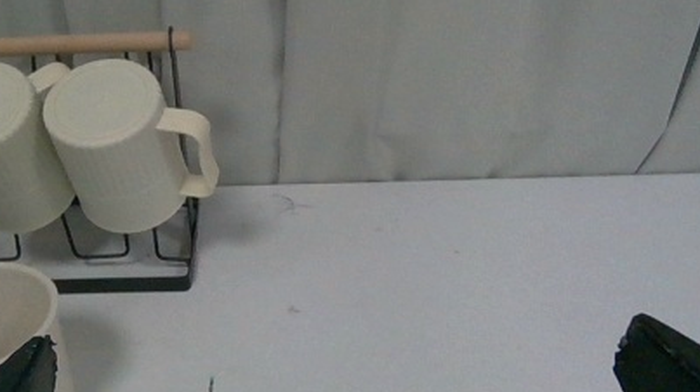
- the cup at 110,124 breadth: 9 centimeters
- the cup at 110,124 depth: 42 centimeters
